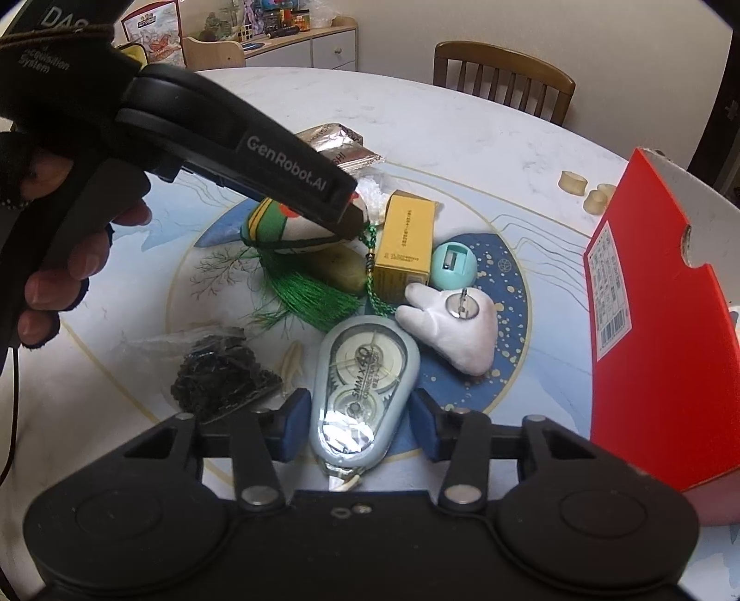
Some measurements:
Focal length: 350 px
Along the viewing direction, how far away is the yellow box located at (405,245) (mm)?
around 196 millimeters
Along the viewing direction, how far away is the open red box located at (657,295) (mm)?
around 126 millimeters
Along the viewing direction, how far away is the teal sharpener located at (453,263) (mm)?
around 205 millimeters
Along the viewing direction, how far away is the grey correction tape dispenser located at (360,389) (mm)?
around 147 millimeters
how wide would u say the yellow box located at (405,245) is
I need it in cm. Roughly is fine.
around 3 centimeters
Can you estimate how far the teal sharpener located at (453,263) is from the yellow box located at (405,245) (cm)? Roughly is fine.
around 3 centimeters
